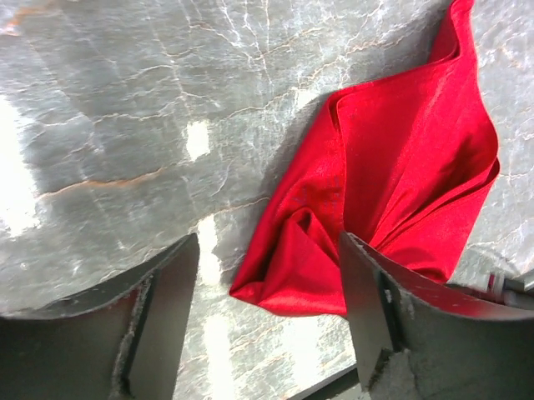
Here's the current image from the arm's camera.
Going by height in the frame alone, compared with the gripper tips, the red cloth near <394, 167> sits higher.
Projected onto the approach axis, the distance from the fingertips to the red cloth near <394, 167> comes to 0.067 metres.
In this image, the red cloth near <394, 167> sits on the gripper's right.
